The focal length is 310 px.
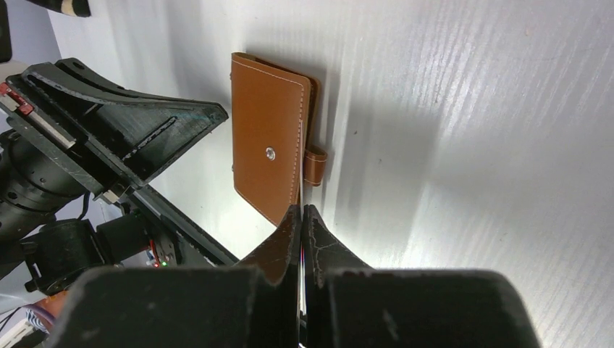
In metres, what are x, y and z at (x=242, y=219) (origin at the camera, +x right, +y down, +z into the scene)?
(-0.058, 0.041, 0.290)

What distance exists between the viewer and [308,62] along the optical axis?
0.180 metres

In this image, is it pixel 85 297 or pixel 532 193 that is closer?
pixel 85 297

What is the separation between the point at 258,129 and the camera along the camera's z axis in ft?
0.672

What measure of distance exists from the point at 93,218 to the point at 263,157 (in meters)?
0.671

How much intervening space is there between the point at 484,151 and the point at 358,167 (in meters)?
0.067

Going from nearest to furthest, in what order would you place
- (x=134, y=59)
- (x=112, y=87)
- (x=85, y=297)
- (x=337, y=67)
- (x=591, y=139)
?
(x=85, y=297), (x=591, y=139), (x=337, y=67), (x=112, y=87), (x=134, y=59)

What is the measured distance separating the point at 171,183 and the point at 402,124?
12.58 inches

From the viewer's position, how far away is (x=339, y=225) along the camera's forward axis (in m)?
0.204

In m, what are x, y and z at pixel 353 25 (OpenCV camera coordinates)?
(0.024, -0.074, 0.154)

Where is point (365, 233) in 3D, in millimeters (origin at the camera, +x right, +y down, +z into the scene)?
(36, 35, 191)

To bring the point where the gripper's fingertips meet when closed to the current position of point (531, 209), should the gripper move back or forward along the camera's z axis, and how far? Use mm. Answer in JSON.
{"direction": "back", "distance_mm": 25}

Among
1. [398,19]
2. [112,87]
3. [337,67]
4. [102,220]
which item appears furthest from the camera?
[102,220]

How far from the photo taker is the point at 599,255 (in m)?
0.115

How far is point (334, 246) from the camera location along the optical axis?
93mm

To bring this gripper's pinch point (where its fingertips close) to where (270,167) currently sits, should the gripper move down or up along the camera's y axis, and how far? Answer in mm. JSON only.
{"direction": "up", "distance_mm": 22}

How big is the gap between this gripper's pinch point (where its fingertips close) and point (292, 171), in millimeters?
44

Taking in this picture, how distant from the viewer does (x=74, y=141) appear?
0.204 m

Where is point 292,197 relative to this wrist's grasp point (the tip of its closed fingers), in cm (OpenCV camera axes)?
(-0.7, -0.3, 4.7)

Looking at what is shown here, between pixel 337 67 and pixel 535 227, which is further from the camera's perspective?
pixel 337 67

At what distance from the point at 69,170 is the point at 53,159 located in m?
0.011

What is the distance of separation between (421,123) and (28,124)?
234 millimetres

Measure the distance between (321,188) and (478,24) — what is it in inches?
4.83

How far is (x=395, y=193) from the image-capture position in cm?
16.7

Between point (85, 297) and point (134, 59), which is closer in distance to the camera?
point (85, 297)

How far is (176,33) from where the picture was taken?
270 millimetres

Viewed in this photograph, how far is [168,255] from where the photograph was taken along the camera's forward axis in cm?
44.7
